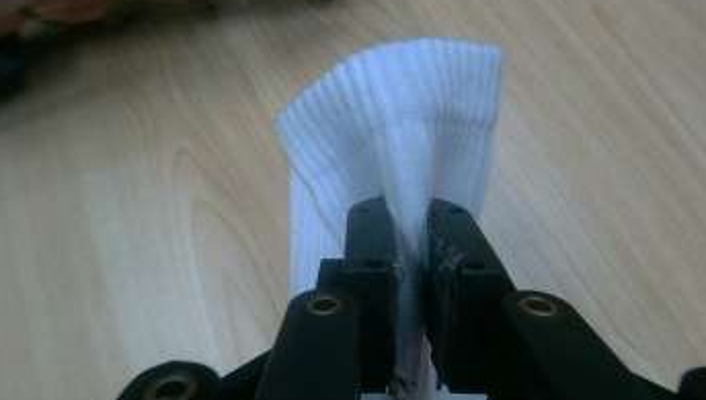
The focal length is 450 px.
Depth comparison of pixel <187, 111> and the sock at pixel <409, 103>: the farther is pixel <187, 111>.
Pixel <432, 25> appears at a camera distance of 9.2 inches.
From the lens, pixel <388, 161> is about 4.6 inches away.
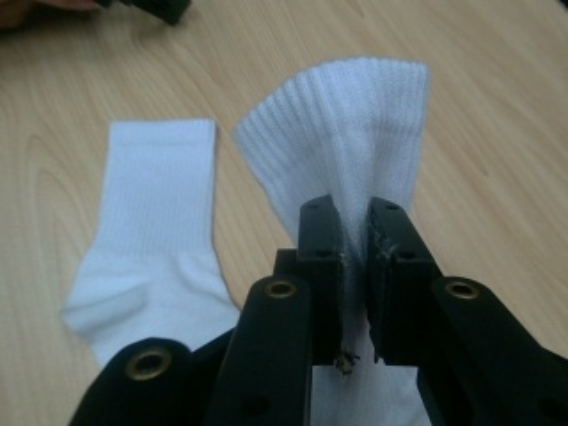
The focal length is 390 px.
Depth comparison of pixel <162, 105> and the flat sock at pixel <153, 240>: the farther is pixel <162, 105>.
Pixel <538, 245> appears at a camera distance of 10.2 inches.
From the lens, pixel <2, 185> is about 10.2 inches away.
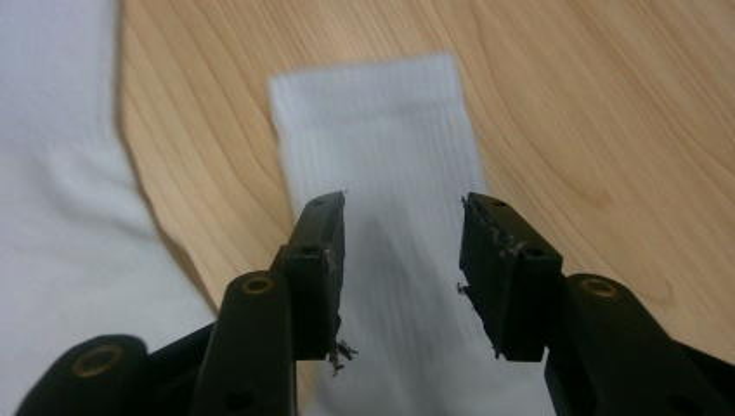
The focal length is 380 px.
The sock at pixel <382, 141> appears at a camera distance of 5.5 inches.
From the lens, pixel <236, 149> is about 5.3 inches away.
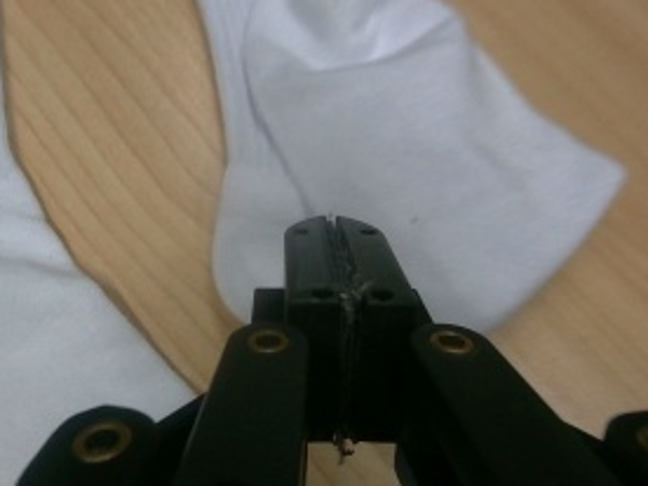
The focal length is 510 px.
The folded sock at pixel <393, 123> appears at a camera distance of 5.8 inches.
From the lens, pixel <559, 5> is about 7.5 inches away.
